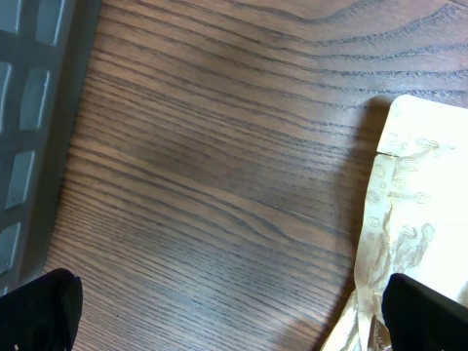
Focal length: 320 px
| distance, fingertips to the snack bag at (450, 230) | 9 centimeters |
